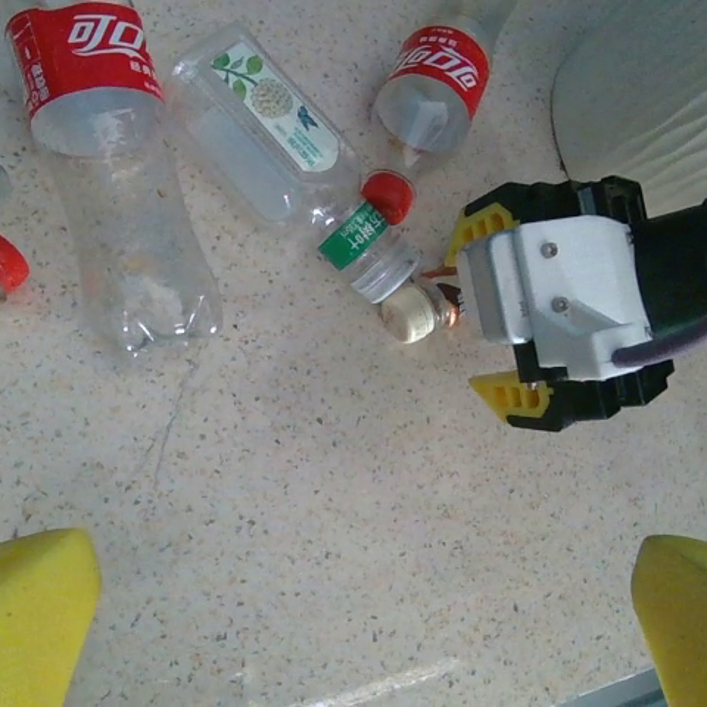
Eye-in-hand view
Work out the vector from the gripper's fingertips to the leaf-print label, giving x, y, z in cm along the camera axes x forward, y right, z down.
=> 19.8, -4.1, -15.9
